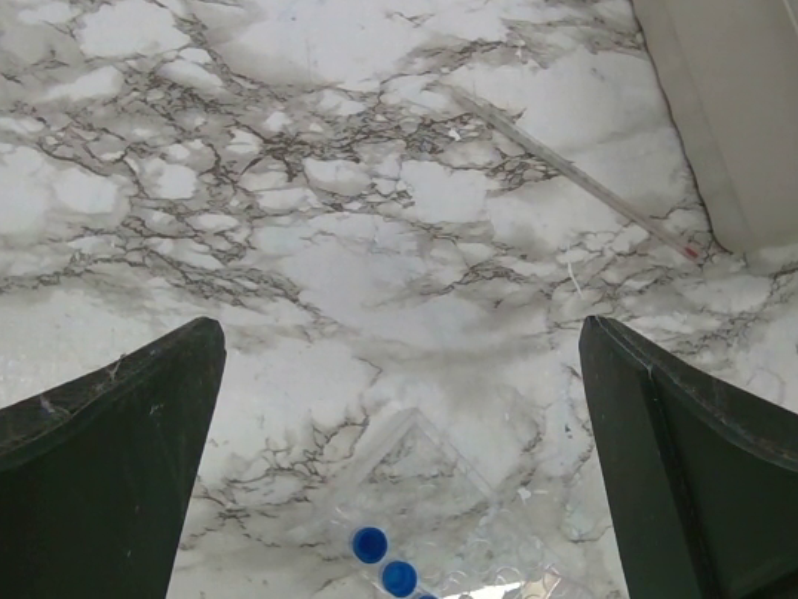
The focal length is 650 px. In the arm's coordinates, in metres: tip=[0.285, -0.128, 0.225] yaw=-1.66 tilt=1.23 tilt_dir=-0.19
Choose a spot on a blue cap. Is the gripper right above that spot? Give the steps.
Blue cap: pixel (371, 538)
Going straight down, the gripper lands at: (303, 415)
Offset right in the picture ≈ 0.022 m
Offset up in the picture ≈ -0.054 m
Picture right, in the arm's axes = (cos(yaw), sin(yaw)) = (cos(-1.66), sin(-1.66)) = (-0.089, -0.996)
Picture up, in the arm's axes = (-sin(yaw), cos(yaw)) = (0.996, -0.089)
Move = offset right · picture right + offset up · picture up = 0.022 · (-0.089, -0.996) + (-0.054) · (0.996, -0.089) = (-0.056, -0.017) m
Target = tip + move = (0.285, -0.128) + (-0.056, -0.017) = (0.229, -0.145) m
Distance to move = √((-0.056)² + (-0.017)²) = 0.059 m
Lined up (within 0.02 m)? 0.059 ≥ 0.02, so no
